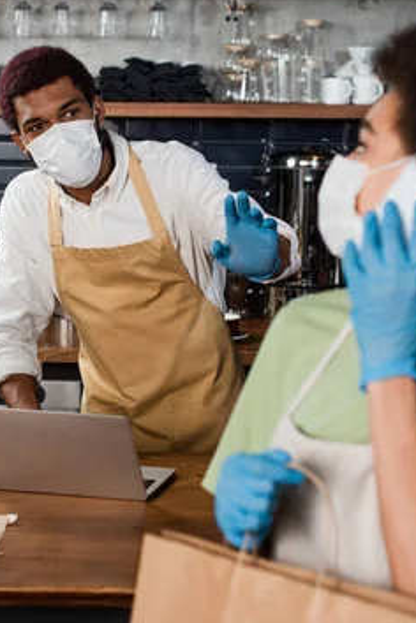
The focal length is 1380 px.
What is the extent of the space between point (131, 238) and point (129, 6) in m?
2.58

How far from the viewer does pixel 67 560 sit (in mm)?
2198

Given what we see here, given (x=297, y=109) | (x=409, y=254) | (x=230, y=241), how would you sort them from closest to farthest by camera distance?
(x=409, y=254)
(x=230, y=241)
(x=297, y=109)

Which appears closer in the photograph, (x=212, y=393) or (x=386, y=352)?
(x=386, y=352)

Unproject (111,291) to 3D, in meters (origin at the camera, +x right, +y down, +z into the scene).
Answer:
(-0.23, -0.05, 3.30)

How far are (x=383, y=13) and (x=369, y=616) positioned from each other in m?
4.66

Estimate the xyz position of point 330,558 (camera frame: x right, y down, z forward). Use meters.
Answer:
(0.14, 0.27, 1.54)

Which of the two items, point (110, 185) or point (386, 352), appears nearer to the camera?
point (386, 352)

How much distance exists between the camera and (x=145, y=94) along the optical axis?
5.33m

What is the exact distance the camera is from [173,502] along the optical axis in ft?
8.32

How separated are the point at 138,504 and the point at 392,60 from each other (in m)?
1.24

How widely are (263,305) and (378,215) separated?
386 centimetres

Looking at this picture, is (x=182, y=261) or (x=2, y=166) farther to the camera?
(x=2, y=166)

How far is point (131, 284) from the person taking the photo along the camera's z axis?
3.30m

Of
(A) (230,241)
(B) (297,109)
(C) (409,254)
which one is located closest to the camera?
(C) (409,254)

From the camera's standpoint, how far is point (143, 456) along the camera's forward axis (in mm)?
2927

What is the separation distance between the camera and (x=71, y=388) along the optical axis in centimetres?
462

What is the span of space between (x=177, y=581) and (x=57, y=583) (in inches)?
26.9

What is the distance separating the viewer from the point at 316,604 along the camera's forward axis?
137 centimetres

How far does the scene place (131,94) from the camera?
5.32m

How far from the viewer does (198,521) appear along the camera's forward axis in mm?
2414

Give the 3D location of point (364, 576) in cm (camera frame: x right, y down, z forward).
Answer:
(17, 29, 152)

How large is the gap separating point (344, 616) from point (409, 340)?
0.29 metres
